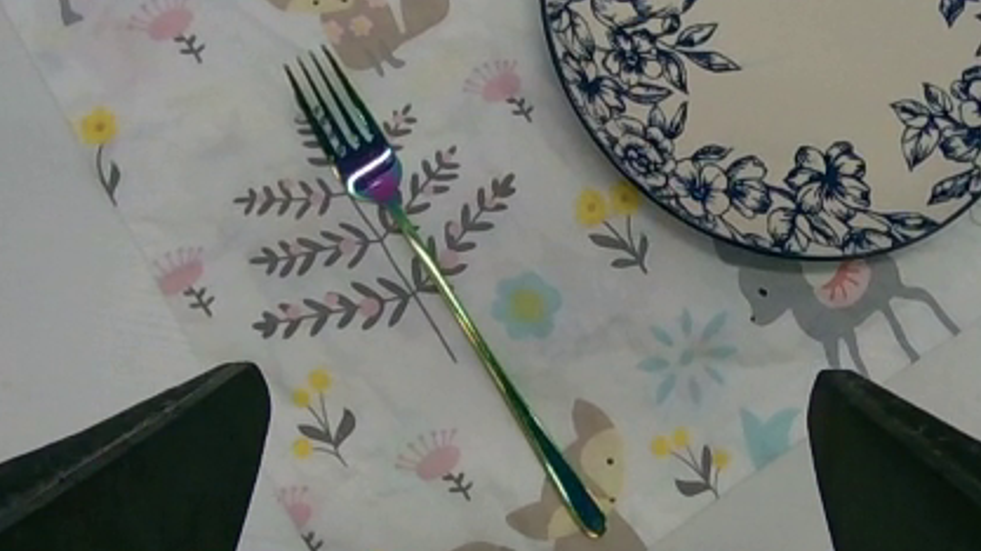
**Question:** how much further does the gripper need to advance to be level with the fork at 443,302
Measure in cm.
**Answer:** 13

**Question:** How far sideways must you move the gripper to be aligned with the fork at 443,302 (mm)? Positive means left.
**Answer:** 43

